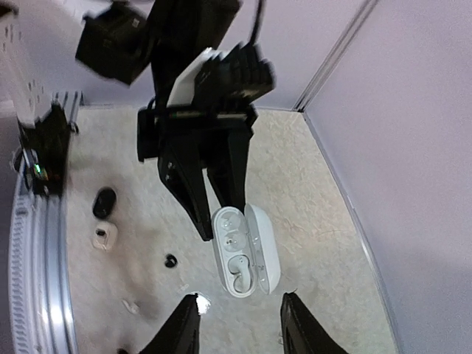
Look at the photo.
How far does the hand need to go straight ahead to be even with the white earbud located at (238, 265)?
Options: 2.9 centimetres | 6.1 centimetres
6.1 centimetres
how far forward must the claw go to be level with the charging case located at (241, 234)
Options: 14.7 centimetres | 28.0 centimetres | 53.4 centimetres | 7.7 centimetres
7.7 centimetres
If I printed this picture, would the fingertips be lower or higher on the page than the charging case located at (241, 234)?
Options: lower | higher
lower
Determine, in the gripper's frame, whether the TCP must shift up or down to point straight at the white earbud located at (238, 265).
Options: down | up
down
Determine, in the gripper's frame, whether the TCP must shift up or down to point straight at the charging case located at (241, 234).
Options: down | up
down
